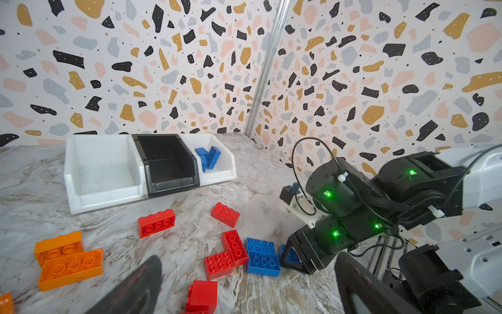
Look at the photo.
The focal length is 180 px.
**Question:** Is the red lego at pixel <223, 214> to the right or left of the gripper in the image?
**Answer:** left

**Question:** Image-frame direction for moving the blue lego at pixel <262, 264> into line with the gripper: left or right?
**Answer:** left

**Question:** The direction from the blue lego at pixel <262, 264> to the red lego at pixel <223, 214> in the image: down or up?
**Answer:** up

